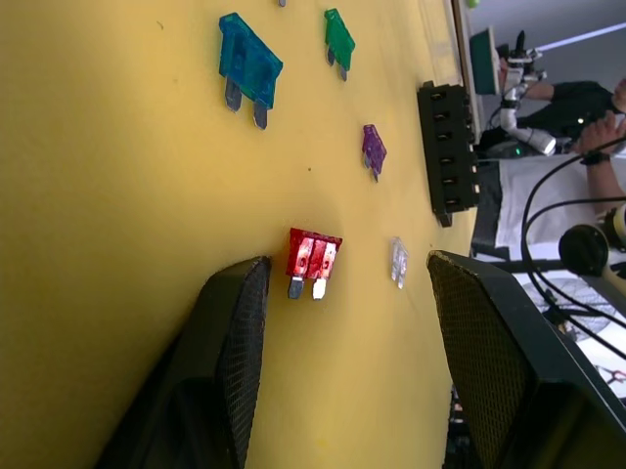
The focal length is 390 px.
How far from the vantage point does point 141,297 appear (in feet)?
0.222

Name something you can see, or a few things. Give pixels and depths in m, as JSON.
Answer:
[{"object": "red fuse", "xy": [313, 258], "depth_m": 0.108}]

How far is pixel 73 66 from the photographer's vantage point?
0.062 meters

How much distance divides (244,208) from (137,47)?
0.040 m

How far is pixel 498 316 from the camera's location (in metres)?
0.065

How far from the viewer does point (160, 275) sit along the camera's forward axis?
0.235 feet

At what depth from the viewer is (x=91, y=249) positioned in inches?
2.41

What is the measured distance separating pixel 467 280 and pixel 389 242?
0.347 feet

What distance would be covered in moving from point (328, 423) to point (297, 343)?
29 mm

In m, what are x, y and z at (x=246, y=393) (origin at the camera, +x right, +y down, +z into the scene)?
(-0.012, 0.030, 0.071)

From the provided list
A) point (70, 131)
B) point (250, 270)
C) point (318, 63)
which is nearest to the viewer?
point (70, 131)

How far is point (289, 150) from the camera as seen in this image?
0.369 ft

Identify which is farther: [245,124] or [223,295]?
[245,124]

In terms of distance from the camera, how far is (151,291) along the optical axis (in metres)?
0.070

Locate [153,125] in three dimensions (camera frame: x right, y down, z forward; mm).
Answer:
(-31, -20, 73)

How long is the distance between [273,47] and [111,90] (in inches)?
2.29

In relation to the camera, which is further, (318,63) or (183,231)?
(318,63)

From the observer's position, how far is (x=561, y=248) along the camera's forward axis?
1.638ft
